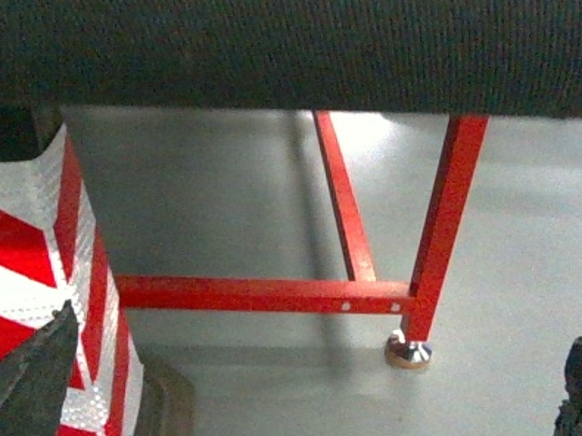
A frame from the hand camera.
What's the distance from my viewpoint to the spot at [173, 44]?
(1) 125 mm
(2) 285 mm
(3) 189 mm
1
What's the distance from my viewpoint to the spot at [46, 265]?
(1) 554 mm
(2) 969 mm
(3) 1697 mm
1
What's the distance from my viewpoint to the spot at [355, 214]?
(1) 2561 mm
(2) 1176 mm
2
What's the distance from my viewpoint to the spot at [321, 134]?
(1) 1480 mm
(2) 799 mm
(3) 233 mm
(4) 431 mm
1
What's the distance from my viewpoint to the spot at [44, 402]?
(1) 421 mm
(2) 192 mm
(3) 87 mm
3
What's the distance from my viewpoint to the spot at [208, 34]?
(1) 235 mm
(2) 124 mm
2
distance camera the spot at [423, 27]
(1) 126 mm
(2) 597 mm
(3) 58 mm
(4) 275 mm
1
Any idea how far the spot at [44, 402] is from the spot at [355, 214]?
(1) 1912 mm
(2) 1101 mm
2
